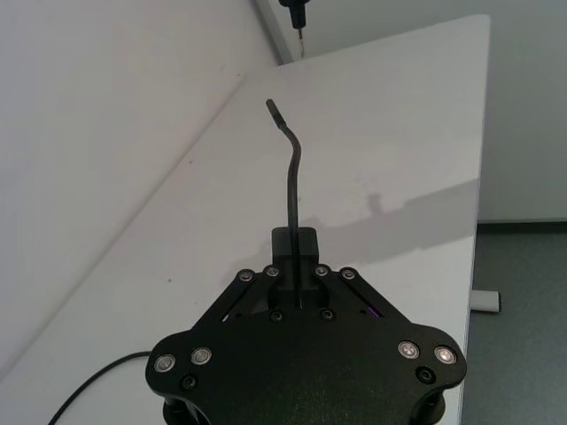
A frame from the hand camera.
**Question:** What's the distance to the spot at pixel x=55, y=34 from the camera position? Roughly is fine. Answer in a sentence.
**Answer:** The range from the camera to the spot at pixel x=55, y=34 is 49 centimetres.

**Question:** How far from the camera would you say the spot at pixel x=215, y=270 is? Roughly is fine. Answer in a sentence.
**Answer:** From the viewpoint of this photo, the spot at pixel x=215, y=270 is 41 centimetres away.

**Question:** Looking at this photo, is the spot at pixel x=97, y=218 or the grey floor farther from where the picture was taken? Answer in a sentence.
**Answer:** In this photo, of the spot at pixel x=97, y=218 and the grey floor, the more distant one is the grey floor.

